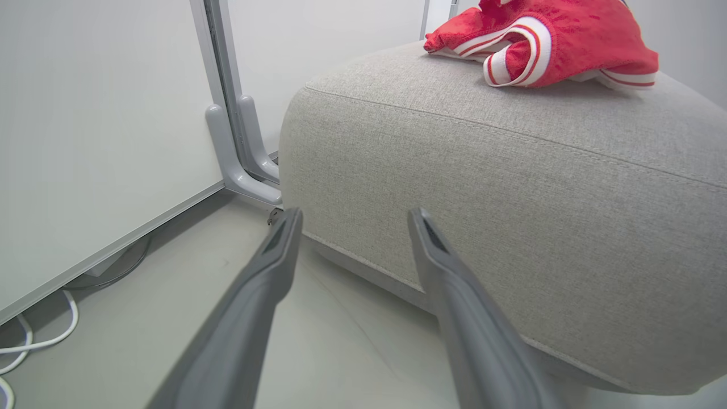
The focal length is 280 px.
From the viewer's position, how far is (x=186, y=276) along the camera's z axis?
0.503 meters

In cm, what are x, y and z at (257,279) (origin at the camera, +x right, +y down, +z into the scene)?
(-2.8, 2.2, 7.3)

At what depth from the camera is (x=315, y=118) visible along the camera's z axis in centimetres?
33.8

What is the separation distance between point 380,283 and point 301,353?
156 mm

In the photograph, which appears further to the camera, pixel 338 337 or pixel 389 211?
pixel 338 337

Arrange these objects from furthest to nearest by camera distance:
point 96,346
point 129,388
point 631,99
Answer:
point 96,346 → point 129,388 → point 631,99

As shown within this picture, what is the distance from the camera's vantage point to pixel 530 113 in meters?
0.251

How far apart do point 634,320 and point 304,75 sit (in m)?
0.772

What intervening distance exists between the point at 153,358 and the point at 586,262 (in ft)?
1.811

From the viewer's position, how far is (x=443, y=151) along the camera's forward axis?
10.56 inches

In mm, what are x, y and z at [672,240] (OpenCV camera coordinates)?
(234, 34, 200)

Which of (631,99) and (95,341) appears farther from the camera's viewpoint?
(95,341)

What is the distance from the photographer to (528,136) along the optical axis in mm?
241

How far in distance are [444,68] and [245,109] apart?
0.453 metres

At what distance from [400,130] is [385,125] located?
17mm

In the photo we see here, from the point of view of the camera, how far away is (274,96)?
0.676 meters

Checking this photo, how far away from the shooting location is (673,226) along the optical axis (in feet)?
0.652

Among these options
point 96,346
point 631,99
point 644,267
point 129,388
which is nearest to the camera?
point 644,267

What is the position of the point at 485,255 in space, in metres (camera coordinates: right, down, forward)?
(0.123, 0.061, 0.283)

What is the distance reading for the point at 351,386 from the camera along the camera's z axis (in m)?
0.377

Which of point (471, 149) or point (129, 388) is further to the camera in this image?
point (129, 388)

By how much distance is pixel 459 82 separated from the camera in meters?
0.295

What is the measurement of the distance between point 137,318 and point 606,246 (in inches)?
24.64
